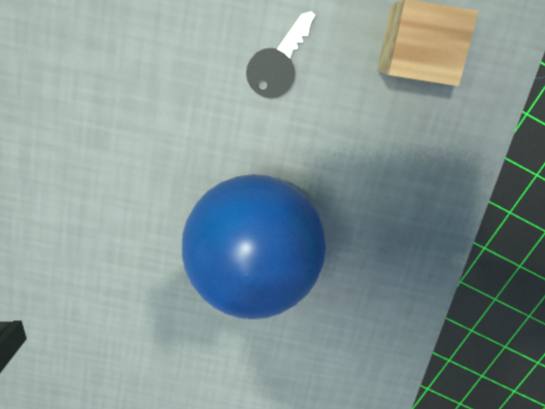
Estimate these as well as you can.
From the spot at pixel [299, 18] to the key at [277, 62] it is 1.9 centimeters.
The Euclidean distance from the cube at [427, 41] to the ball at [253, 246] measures 9.3 centimeters.
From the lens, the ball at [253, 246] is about 16.1 centimeters away.
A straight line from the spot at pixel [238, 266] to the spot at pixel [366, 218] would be 7.6 centimeters long.
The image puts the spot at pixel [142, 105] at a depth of 20.1 centimeters.
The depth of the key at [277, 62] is 19.0 centimeters.
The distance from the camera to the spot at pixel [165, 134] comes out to 20.5 centimeters.
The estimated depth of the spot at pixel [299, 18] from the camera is 18.5 centimeters.
